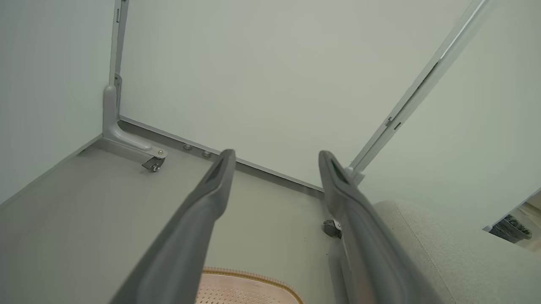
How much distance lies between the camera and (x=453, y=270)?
0.42m

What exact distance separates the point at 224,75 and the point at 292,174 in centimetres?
49.9

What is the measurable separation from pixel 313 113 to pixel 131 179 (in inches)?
26.59

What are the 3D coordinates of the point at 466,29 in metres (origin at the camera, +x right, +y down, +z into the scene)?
(0.641, -0.378, 0.635)

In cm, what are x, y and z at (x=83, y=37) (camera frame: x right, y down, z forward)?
(-42.4, -24.5, 44.5)

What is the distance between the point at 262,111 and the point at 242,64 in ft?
0.58

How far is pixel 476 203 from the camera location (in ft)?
3.35

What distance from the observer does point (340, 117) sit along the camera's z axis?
0.79m

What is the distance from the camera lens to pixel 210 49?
662 mm

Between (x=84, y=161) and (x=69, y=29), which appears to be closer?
(x=69, y=29)

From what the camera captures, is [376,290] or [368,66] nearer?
[376,290]

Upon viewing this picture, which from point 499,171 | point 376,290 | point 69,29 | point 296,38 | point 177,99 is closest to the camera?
point 376,290

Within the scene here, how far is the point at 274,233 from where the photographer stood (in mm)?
744

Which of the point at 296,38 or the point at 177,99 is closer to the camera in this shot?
the point at 296,38

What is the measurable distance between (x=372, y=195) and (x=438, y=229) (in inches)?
17.98

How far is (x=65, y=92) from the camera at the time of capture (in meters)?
0.46

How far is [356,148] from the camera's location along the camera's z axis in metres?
0.86

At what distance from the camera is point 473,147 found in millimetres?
852

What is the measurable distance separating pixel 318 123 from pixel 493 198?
3.459ft

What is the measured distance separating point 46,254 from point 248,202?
56.7 cm

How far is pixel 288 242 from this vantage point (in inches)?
28.90

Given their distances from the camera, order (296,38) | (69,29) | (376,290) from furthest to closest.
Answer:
(296,38) > (69,29) > (376,290)

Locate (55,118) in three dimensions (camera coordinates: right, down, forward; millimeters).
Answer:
(-499, -63, 455)
